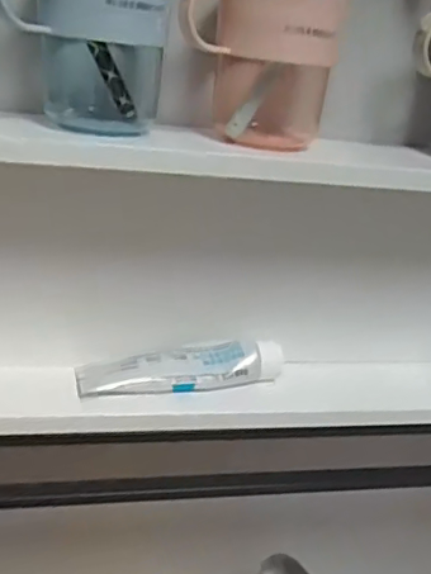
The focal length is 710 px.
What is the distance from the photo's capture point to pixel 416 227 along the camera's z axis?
2.027 ft

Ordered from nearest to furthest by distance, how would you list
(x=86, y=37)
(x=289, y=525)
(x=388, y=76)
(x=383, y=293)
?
(x=86, y=37), (x=388, y=76), (x=383, y=293), (x=289, y=525)

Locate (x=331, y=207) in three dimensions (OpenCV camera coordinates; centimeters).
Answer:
(10.5, -7.2, 64.7)

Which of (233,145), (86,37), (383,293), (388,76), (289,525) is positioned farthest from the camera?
(289,525)

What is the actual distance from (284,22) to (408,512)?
76.8 centimetres

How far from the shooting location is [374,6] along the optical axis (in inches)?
22.14

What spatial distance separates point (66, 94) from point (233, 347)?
23.4cm

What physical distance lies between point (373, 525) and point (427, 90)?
2.236 ft

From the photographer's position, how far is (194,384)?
0.547 meters

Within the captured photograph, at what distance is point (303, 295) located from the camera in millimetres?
691

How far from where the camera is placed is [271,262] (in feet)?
2.257

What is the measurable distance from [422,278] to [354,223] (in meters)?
0.079

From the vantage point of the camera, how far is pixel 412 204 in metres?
0.609

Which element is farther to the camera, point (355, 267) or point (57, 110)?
point (355, 267)

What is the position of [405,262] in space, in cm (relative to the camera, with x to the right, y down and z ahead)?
(17.0, -2.1, 63.8)

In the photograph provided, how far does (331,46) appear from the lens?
483 millimetres

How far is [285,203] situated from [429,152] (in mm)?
142

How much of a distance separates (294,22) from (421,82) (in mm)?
149

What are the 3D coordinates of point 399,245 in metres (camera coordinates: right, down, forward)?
(0.164, -0.037, 0.634)

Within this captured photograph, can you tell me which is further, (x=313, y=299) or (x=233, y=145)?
(x=313, y=299)

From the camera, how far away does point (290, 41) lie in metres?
0.472

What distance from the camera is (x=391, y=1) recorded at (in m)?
0.556
